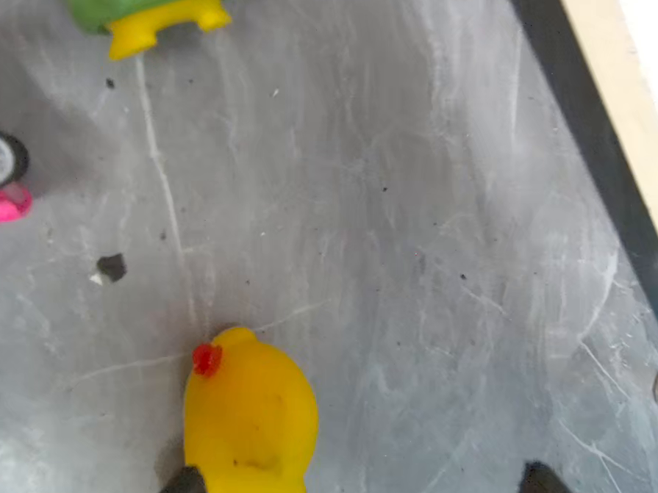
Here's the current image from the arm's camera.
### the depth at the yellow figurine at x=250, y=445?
approximately 12.9 centimetres

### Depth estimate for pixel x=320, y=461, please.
approximately 17.9 centimetres

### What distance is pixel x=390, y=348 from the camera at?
approximately 18.9 centimetres

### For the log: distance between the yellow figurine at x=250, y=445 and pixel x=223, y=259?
approximately 4.9 centimetres

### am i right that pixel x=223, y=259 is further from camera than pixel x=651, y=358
no

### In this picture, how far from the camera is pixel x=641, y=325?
approximately 28.8 centimetres

